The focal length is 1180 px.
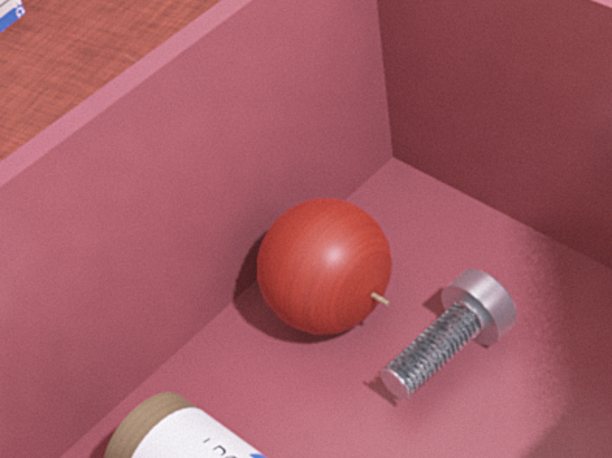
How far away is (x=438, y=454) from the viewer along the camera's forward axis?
1.841 feet

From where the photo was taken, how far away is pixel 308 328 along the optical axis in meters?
0.59

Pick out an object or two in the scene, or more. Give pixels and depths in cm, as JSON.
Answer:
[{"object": "bolt", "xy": [461, 325], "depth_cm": 58.0}]

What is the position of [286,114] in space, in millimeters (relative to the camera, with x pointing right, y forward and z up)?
(-10, 606, 59)

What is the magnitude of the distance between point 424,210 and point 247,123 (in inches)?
5.37

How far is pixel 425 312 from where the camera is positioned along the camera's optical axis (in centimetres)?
62.1

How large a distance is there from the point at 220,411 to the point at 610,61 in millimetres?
256

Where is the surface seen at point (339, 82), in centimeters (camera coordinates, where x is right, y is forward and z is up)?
(1.8, 62.9, 7.8)

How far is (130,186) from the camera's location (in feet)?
1.77

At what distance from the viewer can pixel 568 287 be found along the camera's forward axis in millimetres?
620

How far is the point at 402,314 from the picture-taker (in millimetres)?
622

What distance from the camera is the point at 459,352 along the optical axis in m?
0.60

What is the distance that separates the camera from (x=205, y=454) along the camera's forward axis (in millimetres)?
516
